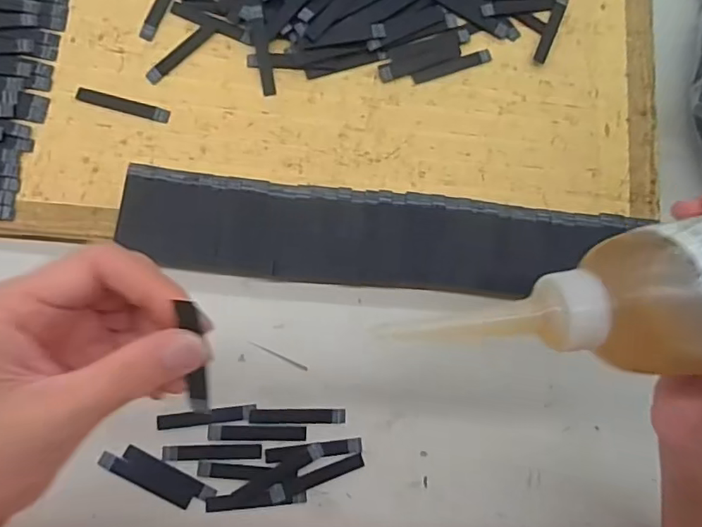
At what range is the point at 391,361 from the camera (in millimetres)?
365

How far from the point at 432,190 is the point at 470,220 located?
0.032 m

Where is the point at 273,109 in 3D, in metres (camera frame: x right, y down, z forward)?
(-0.053, -0.104, 0.373)

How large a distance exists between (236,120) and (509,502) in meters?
0.310

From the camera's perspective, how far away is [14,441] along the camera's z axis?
19.5 cm

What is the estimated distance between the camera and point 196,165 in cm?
36.1

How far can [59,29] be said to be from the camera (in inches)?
14.56

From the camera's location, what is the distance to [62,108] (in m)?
0.361

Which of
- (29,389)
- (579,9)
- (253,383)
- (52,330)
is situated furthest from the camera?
(579,9)

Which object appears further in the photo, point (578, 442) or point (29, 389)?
point (578, 442)

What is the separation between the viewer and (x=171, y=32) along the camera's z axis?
37.7cm

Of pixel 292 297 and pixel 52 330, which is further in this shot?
pixel 292 297

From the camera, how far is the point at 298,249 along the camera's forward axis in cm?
35.6

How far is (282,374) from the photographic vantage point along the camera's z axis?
0.357m

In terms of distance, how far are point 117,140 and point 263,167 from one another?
0.096m

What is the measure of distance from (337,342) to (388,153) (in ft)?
0.434

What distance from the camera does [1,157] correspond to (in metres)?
0.348

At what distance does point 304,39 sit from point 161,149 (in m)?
0.121

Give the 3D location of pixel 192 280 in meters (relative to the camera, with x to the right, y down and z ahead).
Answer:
(-0.102, 0.011, 0.356)

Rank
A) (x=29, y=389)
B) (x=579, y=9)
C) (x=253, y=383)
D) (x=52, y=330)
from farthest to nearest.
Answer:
(x=579, y=9)
(x=253, y=383)
(x=52, y=330)
(x=29, y=389)

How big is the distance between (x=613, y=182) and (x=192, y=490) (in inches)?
13.59

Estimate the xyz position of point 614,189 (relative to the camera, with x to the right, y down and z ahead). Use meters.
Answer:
(0.183, -0.051, 0.383)
